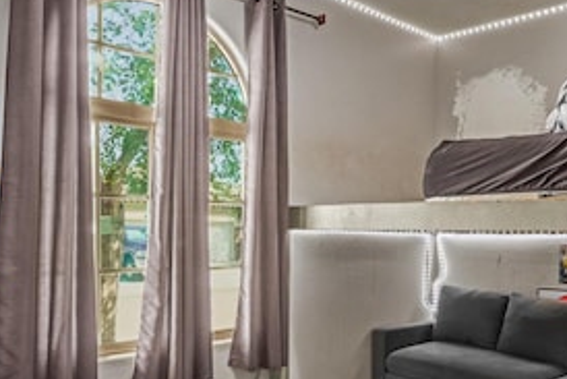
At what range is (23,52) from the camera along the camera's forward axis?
2.90m

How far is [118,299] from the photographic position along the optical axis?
3.42m

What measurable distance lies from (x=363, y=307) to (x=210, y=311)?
138 centimetres

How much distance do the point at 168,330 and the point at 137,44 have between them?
149cm

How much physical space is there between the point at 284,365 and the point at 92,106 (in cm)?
176

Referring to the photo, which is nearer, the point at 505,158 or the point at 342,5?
the point at 505,158

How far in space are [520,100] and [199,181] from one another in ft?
8.21

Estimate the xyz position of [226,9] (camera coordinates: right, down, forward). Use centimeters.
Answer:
(-29, -100, 377)

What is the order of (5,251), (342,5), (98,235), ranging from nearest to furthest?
1. (5,251)
2. (98,235)
3. (342,5)

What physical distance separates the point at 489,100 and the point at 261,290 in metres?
2.37

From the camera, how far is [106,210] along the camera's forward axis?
3347 millimetres

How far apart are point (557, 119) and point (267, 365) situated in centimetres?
208

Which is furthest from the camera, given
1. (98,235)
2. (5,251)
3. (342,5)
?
(342,5)

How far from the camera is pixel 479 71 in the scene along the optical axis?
4777 millimetres

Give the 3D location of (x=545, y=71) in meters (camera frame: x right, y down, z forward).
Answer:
(1.86, -0.84, 4.33)

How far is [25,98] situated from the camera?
287cm

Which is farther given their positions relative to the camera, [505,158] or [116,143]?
[116,143]

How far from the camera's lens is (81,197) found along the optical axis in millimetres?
3008

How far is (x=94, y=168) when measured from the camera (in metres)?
3.25

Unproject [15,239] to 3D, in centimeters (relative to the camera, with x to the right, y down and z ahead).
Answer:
(-108, 22, 281)

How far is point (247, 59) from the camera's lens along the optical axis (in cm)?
381

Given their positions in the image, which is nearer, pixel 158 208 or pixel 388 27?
pixel 158 208

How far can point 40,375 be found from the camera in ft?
9.32
